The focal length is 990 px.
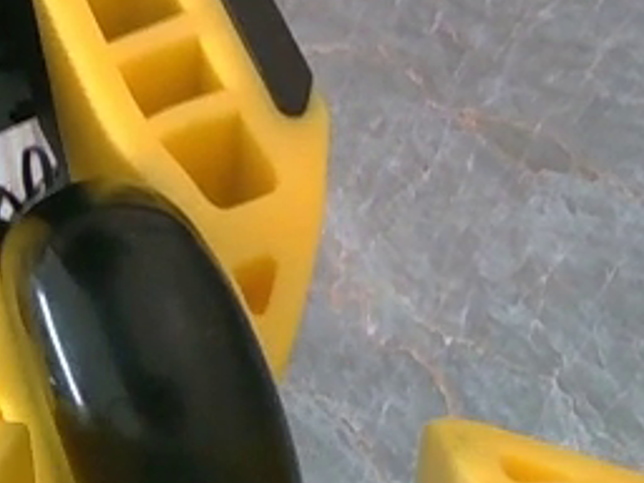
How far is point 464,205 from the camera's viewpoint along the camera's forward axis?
43.2cm

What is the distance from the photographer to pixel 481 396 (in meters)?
0.401

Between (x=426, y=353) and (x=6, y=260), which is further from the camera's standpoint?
(x=426, y=353)

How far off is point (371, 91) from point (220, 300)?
1.328ft

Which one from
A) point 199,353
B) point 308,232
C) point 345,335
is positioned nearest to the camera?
point 199,353

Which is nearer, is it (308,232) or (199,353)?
(199,353)

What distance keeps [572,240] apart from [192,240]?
31.9cm

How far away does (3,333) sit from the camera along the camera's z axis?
0.102 metres

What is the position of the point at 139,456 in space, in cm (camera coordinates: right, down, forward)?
(-1.6, 1.9, 8.9)

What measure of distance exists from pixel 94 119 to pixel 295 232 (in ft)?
0.088

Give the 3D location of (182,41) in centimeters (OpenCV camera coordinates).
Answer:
(-1.6, -2.4, 11.3)

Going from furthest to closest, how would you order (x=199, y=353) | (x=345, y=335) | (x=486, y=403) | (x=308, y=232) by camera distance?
(x=345, y=335) → (x=486, y=403) → (x=308, y=232) → (x=199, y=353)

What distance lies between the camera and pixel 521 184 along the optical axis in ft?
1.364

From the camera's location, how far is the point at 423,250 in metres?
0.439

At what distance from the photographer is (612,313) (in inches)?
14.79

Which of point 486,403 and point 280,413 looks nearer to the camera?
point 280,413

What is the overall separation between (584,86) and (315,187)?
0.318m

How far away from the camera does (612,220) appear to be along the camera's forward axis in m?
0.386

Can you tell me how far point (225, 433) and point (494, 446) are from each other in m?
0.023

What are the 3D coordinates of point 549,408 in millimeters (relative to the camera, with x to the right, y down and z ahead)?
(82, 59, 380)

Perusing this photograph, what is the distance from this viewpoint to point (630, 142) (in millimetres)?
390

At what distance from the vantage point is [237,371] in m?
0.091

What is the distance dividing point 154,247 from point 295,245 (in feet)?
0.086
